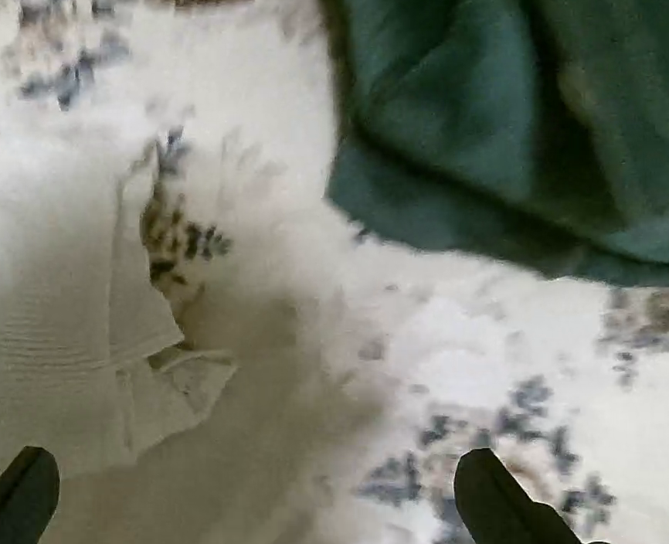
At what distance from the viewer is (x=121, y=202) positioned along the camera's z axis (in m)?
0.206

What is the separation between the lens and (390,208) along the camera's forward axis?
0.247 metres

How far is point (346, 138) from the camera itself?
262mm

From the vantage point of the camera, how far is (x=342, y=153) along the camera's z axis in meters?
0.255

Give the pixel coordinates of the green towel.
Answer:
(553,76)

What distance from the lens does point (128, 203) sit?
0.677 feet

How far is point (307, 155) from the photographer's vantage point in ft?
0.812

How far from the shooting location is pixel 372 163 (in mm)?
256

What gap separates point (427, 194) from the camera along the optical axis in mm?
250
